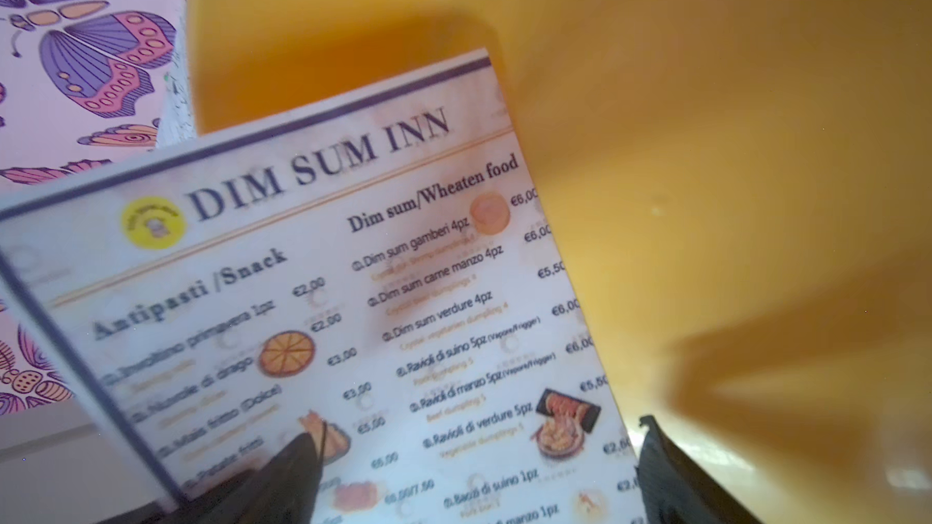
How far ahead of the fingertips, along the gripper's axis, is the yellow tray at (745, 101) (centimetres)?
1.7 centimetres.
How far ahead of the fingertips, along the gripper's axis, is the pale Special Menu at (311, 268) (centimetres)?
2.9 centimetres.
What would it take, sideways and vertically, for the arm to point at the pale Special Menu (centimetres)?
Left by 5.0 centimetres / up by 3.8 centimetres.
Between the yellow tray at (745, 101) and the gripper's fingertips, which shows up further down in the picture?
The gripper's fingertips.
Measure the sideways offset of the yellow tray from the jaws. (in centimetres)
Right by 5.6 centimetres.
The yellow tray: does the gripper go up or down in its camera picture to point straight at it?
Up.
